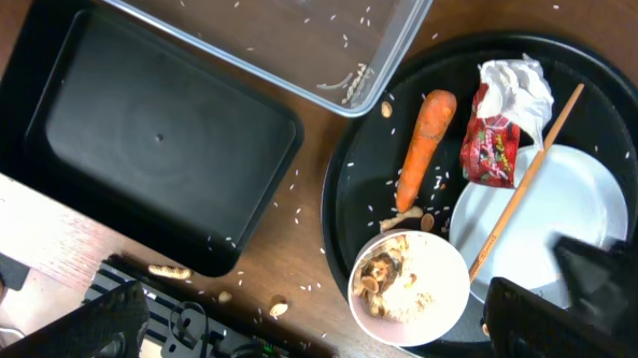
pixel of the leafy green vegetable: not in frame
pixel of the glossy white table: not in this picture
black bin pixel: (136, 152)
